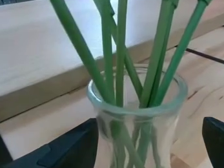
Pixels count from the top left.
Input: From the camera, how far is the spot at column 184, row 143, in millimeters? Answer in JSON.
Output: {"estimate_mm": 241}
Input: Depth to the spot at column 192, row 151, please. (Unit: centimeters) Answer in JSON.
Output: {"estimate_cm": 23.0}
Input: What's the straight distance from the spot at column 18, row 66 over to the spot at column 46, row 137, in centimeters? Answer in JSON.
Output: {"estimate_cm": 18.4}
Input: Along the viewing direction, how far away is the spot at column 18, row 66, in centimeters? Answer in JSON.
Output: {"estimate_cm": 10.9}
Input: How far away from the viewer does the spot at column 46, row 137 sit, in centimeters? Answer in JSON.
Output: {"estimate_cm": 27.2}
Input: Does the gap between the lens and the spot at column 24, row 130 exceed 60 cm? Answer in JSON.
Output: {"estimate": false}
